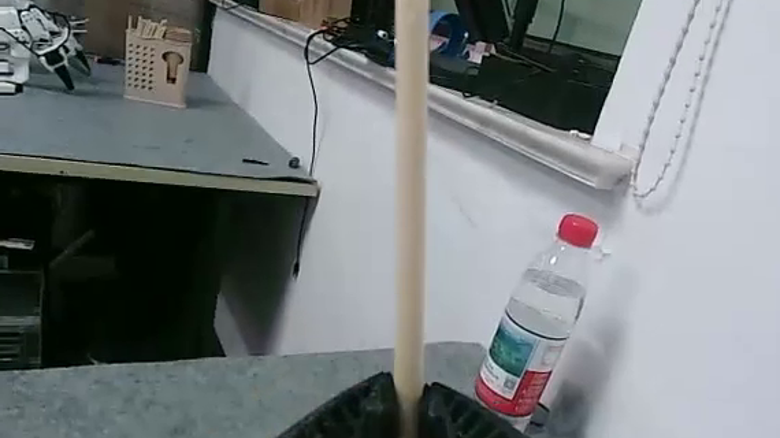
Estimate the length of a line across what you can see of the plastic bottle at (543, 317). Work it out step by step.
True size ~ 5.8 cm
Edge pixels: (509, 302), (571, 331)
Size in the image = sqrt((571 - 509)**2 + (331 - 302)**2) = 68 px
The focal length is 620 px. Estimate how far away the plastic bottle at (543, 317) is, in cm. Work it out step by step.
Distance = focal length * true size / size in the image = 620 * 5.8 / 68 = 52.9 cm
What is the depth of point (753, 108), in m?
0.463
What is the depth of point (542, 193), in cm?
63.2
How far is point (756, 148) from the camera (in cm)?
46.0
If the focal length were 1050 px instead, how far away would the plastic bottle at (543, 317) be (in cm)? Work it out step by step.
Distance = focal length * true size / size in the image = 1050 * 5.8 / 68 = 89.6 cm
